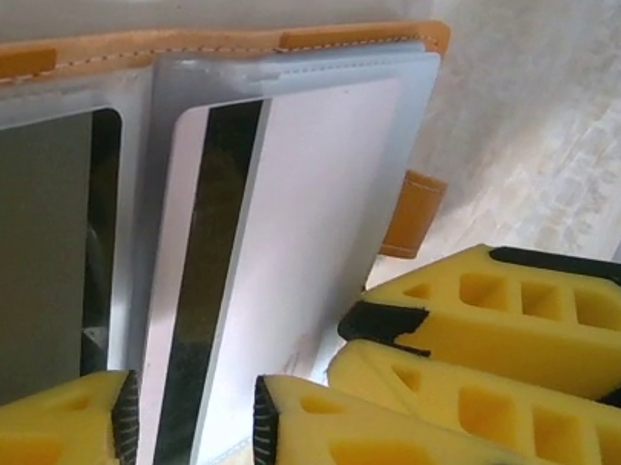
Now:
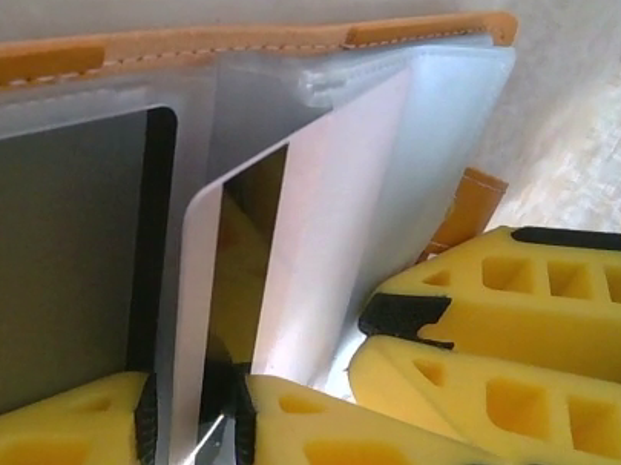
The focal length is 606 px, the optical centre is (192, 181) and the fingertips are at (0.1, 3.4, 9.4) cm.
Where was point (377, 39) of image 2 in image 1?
[310, 43]
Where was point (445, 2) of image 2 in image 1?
[390, 12]
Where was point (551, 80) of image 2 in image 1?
[497, 92]
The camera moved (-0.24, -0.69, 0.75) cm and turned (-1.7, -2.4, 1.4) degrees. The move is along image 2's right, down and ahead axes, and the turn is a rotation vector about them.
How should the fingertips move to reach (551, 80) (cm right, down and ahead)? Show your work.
Same point in image 1: (497, 92)
Lens distortion: small
Without the rotation = (497, 92) rotated by (1.7, 2.4, -1.4) degrees = (529, 63)
Disparity in x = 529 - 551 = -22 px
Pixels from centre = 529 - 192 = 337 px
Depth = (focal length · move right - pixels from centre · move ahead) / disparity = (606 · (-0.24) - 337 · 0.75) / (-22) = (-145.44 - 252.75) / (-22) = -398.19 / (-22) = 18.1 cm
Right of the camera ≈ 10.9 cm
Down from the camera ≈ -3.1 cm
From the fingertips = (right, down, depth) - fingertips = (10.9, -3.1, 18.1) - (0.1, 3.4, 9.4) = (10.8, -6.5, 8.7) cm
If I closed now, would that point be between the fingertips? no
